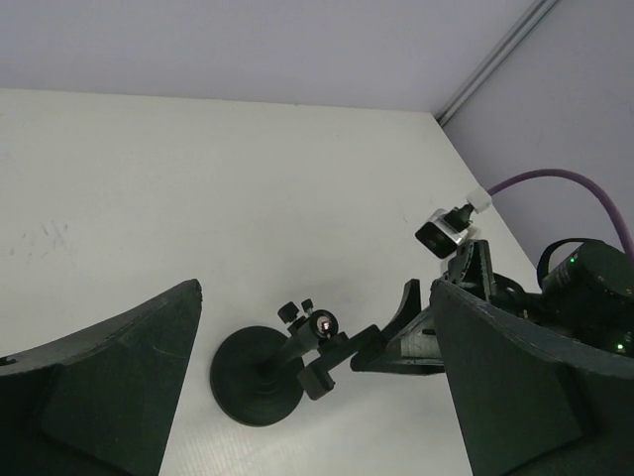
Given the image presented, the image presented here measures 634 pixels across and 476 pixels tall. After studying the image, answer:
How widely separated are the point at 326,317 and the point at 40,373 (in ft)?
0.869

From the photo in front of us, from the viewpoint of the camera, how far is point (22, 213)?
430 millimetres

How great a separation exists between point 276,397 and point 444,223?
26.2 centimetres

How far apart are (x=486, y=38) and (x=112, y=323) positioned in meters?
0.934

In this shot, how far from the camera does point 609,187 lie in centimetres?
73.2

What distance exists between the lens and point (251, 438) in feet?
1.362

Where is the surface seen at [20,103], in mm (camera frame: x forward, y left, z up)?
(498, 388, 182)

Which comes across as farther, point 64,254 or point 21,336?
point 64,254

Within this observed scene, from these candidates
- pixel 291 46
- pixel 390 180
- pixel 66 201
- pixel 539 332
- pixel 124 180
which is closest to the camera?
pixel 539 332

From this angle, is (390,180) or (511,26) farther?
(511,26)

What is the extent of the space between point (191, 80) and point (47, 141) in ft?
0.758

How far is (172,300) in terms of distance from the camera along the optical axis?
0.122 meters

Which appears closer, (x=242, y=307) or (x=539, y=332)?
(x=539, y=332)

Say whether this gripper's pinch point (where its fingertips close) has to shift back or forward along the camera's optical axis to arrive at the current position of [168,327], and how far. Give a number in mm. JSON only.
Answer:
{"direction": "back", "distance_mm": 32}

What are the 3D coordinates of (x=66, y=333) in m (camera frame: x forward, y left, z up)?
(0.391, 0.257, -0.091)

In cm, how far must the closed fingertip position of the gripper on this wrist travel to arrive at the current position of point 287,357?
24.2

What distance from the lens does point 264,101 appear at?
2.351 feet

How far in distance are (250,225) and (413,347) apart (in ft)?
1.081

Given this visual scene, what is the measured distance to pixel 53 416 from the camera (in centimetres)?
6.8

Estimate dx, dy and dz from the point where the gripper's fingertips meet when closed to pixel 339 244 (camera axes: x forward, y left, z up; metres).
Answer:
(0.461, -0.032, 0.017)

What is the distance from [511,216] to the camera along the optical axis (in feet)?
2.934

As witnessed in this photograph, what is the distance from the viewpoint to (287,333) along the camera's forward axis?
498mm

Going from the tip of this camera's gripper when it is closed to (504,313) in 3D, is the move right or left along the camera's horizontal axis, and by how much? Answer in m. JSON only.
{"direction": "right", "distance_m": 0.052}

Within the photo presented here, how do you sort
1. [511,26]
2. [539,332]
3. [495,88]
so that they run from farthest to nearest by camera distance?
[495,88]
[511,26]
[539,332]

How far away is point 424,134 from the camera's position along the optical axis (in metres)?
0.901

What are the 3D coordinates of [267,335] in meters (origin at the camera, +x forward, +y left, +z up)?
(0.474, 0.063, -0.111)
